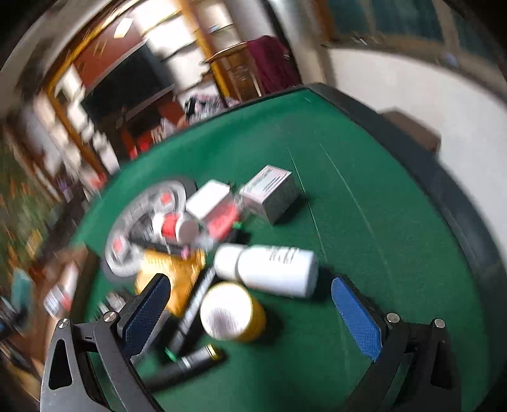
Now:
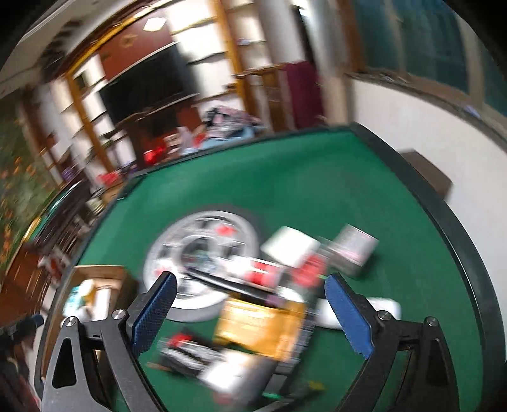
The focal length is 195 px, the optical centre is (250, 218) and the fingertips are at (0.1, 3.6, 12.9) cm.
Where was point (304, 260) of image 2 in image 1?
[218, 210]
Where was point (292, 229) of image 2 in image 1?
[211, 182]
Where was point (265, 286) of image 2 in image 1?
[175, 240]
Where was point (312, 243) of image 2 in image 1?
[228, 192]
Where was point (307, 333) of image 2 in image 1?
[206, 282]
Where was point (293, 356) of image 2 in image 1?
[191, 310]
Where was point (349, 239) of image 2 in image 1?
[260, 179]
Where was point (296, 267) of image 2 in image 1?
[208, 218]
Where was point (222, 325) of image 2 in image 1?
[137, 278]
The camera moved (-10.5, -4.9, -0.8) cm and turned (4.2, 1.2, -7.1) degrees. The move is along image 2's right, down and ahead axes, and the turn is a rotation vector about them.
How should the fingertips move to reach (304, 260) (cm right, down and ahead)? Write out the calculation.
In image 1: (218, 210)
Lens distortion: small
Without the rotation = (218, 210) rotated by (-4.2, -1.2, 7.1) degrees = (214, 220)
Shift in x = 214 - 304 = -90 px
Pixels from centre = 214 - 250 = -36 px
Depth = (focal length * move right - pixels from centre * move ahead) / shift = (195 * (-10.5) - (-36) * (-0.8)) / (-90) = (-2047.5 - 28.8) / (-90) = -2076.3 / (-90) = 23.1 cm
Right of the camera ≈ 6.7 cm
Down from the camera ≈ 5.1 cm
Offset = (right, down, depth) - fingertips = (6.7, 5.1, 23.1) - (0.1, 3.6, 12.9) = (6.6, 1.5, 10.2) cm
Would the fingertips close on that exact spot? no
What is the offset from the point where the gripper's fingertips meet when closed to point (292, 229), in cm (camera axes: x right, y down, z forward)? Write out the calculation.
In image 1: (211, 182)
Lens distortion: small
Without the rotation = (211, 182) rotated by (-4.2, -1.2, 7.1) degrees = (211, 192)
Shift in x = 211 - 292 = -81 px
Pixels from centre = 211 - 250 = -39 px
Depth = (focal length * move right - pixels from centre * move ahead) / shift = (195 * (-10.5) - (-39) * (-0.8)) / (-81) = (-2047.5 - 31.2) / (-81) = -2078.7 / (-81) = 25.7 cm
Right of the camera ≈ 5.7 cm
Down from the camera ≈ 1.4 cm
Offset = (right, down, depth) - fingertips = (5.7, 1.4, 25.7) - (0.1, 3.6, 12.9) = (5.6, -2.2, 12.8) cm
Would the fingertips close on that exact spot? no
